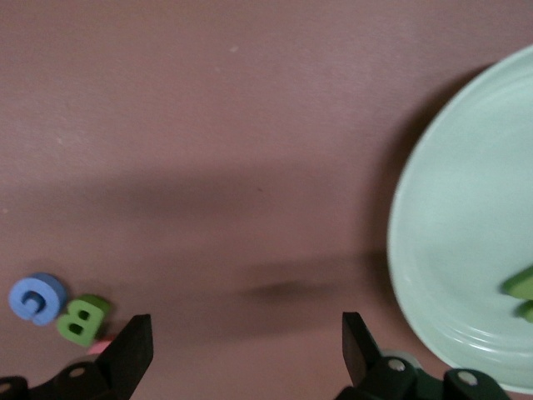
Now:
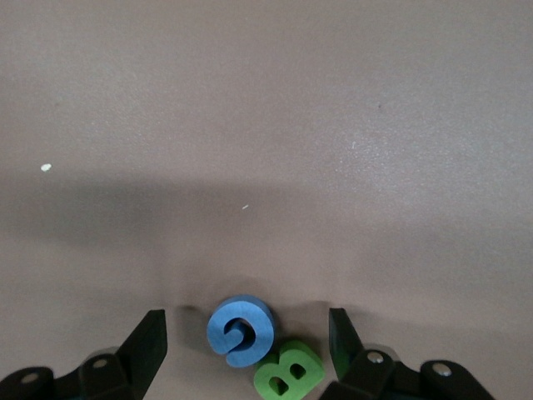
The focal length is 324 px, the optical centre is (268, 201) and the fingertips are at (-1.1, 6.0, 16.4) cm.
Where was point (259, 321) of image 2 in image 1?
[44, 289]
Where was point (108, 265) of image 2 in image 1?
out of view
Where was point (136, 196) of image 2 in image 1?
out of view
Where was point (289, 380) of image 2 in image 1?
[81, 323]
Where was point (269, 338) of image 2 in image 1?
[55, 299]
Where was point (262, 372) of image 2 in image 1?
[61, 323]
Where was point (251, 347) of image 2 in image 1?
[46, 309]
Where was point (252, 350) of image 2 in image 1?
[48, 310]
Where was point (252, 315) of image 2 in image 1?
[37, 287]
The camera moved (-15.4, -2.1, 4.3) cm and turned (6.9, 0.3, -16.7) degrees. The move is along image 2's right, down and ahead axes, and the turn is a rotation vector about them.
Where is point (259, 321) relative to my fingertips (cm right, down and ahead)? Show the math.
Match in image 1: (44, 289)
Lens distortion: small
Without the rotation = (44, 289) rotated by (-6.9, -0.3, 16.7) degrees = (13, 260)
Disparity in x = 13 - 259 = -246 px
Pixels from centre = 13 - 268 = -255 px
Depth = (focal length × move right - pixels from centre × move ahead) / disparity = (324 × (-15.4) - (-255) × 4.3) / (-246) = (-4989.6 - (-1096.5)) / (-246) = -3893.1 / (-246) = 15.8 cm
Right of the camera = (x - centre x) × depth / focal length = (259 - 268) × 15.8 / 324 = -0.4 cm
Down from the camera = (y - centre y) × depth / focal length = (321 - 201) × 15.8 / 324 = 5.9 cm
From the fingertips = (right, down, depth) - fingertips = (-0.4, 5.9, 15.8) - (-1.1, 6.0, 16.4) = (0.7, -0.1, -0.6) cm
Would closing now pinch that exact spot? yes
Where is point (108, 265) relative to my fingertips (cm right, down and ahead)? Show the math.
Match in image 1: out of view, so can't triangulate
Estimated depth ≈ 16.4 cm
Right of the camera = (x - centre x) × depth / focal length = (108 - 268) × 16.4 / 324 = -8.1 cm
Down from the camera = (y - centre y) × depth / focal length = (265 - 201) × 16.4 / 324 = 3.2 cm
From the fingertips = (right, down, depth) - fingertips = (-8.1, 3.2, 16.4) - (-1.1, 6.0, 16.4) = (-7.0, -2.8, 0.0) cm
Would closing now pinch that exact spot? no
